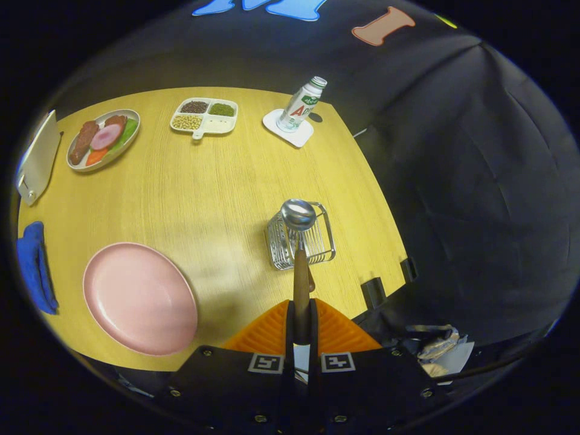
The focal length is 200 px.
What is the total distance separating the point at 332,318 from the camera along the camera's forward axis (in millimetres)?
104

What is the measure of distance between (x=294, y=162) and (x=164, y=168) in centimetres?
29.9

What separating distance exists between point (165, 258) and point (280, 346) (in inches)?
9.32

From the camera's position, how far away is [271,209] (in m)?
0.383

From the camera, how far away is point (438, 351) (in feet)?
1.805

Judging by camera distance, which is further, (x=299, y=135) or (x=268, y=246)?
(x=299, y=135)

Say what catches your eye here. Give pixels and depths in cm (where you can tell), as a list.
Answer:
- spoon (299, 266): 15.1 cm
- bare pink plate (139, 297)
- wire cutlery holder (302, 238)

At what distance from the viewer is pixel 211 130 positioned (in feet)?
1.280

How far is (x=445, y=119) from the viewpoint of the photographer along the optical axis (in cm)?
47.1

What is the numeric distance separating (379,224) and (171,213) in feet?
1.638

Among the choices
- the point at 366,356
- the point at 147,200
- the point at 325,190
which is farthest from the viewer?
the point at 325,190

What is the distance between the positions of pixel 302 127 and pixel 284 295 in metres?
0.507

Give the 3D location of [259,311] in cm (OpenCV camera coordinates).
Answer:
(-5.3, 17.5, 28.7)

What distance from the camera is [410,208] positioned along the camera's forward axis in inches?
28.67

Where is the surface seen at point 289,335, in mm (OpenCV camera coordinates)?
(-2, 71, 87)

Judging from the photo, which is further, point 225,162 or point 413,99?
point 413,99

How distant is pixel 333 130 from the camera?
2.028 ft

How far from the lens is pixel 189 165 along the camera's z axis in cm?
34.6
